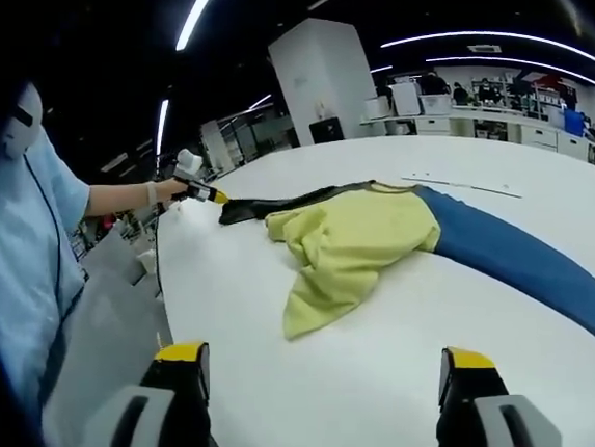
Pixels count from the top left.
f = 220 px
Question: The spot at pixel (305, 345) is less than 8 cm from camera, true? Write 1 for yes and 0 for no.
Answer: 0

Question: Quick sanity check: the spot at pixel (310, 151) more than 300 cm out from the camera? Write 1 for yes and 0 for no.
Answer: 0

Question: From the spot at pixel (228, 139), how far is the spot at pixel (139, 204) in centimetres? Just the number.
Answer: 550.6

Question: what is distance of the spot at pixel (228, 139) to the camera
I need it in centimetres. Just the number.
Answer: 531.3

